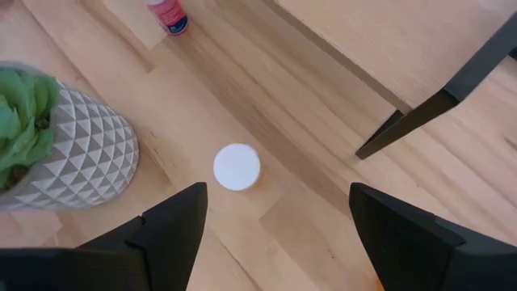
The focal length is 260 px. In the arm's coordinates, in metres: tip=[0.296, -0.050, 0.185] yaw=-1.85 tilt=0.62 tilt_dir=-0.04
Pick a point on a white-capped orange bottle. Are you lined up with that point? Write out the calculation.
White-capped orange bottle: pixel (237, 166)
Where the gripper would land if it went straight down: (294, 204)
Error right in the image ≈ -0.051 m
Error up in the image ≈ 0.033 m
Image right, in the arm's axes = (cos(yaw), sin(yaw)) = (cos(-1.85), sin(-1.85)) = (-0.276, -0.961)
Image up, in the arm's axes = (-sin(yaw), cos(yaw)) = (0.961, -0.276)
Move = error right × image right + error up × image up = -0.051 × (-0.276, -0.961) + 0.033 × (0.961, -0.276) = (0.046, 0.040) m
Target = tip + move = (0.296, -0.050) + (0.046, 0.040) = (0.342, -0.010) m
Length of the move = √(0.046² + 0.040²) = 0.061 m
Lined up (within 0.02 m)? 0.061 ≥ 0.02, so no
